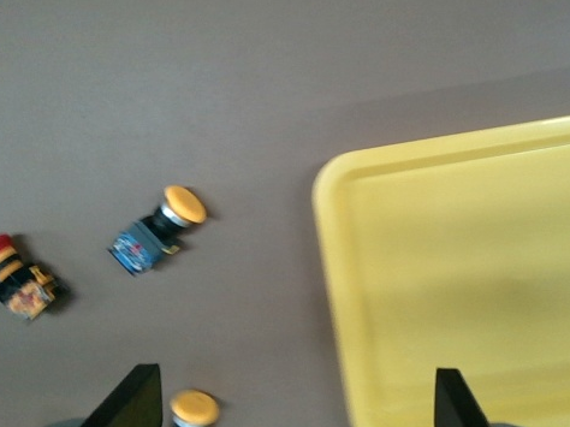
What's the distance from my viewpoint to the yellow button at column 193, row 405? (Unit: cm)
40.9 centimeters.
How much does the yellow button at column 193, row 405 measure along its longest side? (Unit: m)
0.043 meters.
